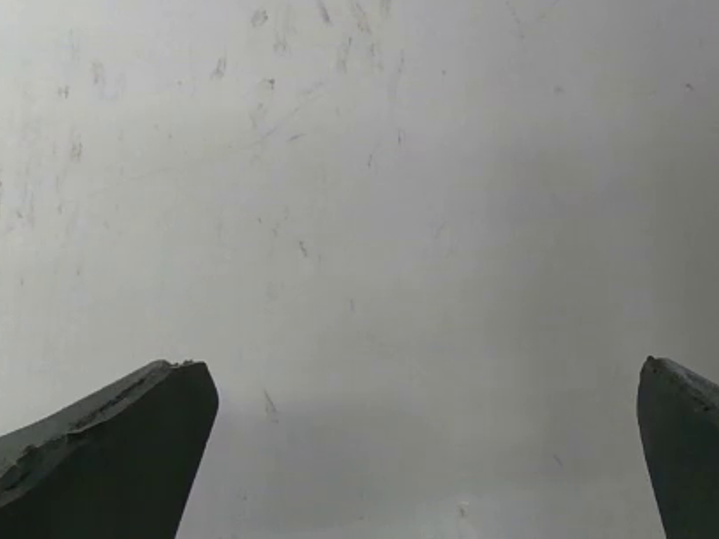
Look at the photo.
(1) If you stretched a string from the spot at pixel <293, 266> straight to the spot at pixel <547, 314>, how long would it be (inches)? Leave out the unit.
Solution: 2.9
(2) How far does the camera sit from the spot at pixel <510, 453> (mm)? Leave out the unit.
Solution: 200
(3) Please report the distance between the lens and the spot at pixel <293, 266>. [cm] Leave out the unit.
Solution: 21.9
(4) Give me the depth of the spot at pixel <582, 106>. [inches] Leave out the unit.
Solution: 9.2
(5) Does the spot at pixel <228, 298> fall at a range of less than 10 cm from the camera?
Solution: Nope.
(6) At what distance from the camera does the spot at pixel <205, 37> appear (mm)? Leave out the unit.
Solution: 245
